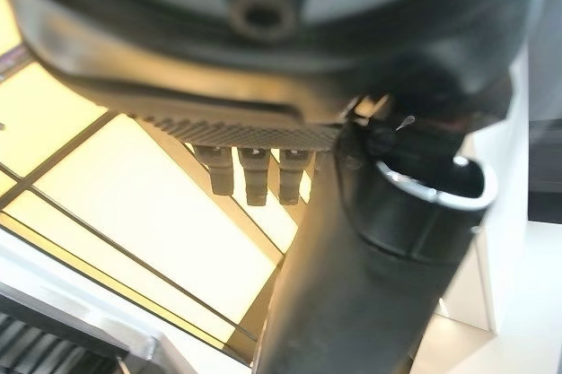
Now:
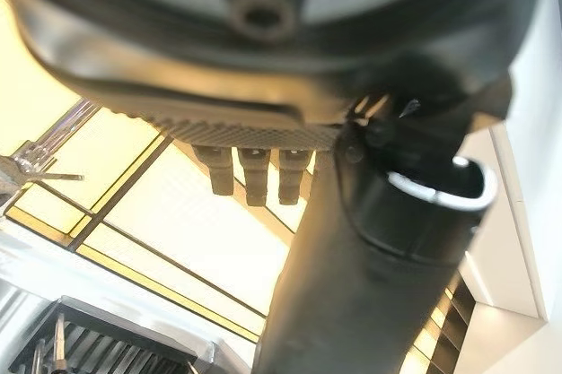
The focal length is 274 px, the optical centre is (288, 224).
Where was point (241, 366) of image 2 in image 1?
[181, 364]
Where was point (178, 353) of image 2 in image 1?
[106, 347]
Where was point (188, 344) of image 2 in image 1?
[121, 338]
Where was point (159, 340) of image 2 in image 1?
[83, 329]
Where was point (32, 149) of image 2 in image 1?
out of view
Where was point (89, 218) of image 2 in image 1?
[13, 182]
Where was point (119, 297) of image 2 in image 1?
[38, 275]
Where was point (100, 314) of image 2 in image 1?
[9, 292]
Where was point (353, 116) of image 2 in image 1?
on the gripper
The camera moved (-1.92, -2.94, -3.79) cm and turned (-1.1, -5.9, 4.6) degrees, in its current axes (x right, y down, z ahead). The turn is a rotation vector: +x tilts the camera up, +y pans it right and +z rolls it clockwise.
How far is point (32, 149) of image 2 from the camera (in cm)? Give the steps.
In image 1: out of view, so can't triangulate
Estimated depth ≈ 37.3 cm
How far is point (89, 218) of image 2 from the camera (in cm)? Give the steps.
In image 1: (13, 182)
Lens distortion: small
Corrected for the turn = (13, 182) rotated by (1.1, 5.9, -4.6) degrees = (62, 200)
Shift in x = 62 − 89 = -27 px
Pixels from centre = 62 − 288 = -226 px
Depth = (focal length × move right − pixels from centre × move ahead) ÷ shift = (274 × (-1.92) − (-226) × (-3.79)) ÷ (-27) = (-526.08 − 856.54) ÷ (-27) = -1382.62 ÷ (-27) = 51.2 cm
